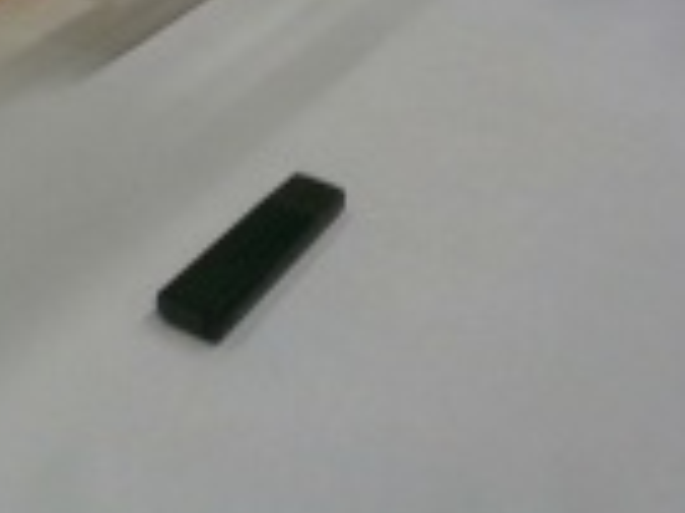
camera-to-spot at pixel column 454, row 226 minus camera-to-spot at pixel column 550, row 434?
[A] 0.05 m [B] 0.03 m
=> A
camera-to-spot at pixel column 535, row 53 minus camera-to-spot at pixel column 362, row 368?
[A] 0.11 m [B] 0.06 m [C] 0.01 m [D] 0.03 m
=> A
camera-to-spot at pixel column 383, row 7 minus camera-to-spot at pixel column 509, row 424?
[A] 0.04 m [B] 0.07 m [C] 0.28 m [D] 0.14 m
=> D
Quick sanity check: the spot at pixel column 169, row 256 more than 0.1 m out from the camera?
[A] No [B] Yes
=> B
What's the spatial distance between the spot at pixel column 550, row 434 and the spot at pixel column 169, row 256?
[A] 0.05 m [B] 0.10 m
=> B
